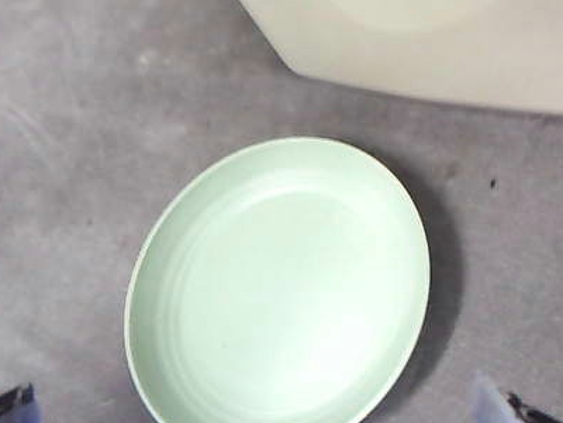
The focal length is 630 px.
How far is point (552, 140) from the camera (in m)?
0.34
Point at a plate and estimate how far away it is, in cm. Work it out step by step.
Pixel: (279, 299)
Edges: (156, 422), (398, 180)
Apparent span = √((398 − 156)² + (422 − 180)²) = 342 px
Real span ≈ 19.7 cm
Depth = focal length × real span ÷ apparent span = 630 × 19.7 ÷ 342 = 36.3 cm
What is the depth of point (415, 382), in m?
0.34
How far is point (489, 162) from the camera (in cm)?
35.9
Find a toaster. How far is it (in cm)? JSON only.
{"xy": [463, 14], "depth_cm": 28.4}
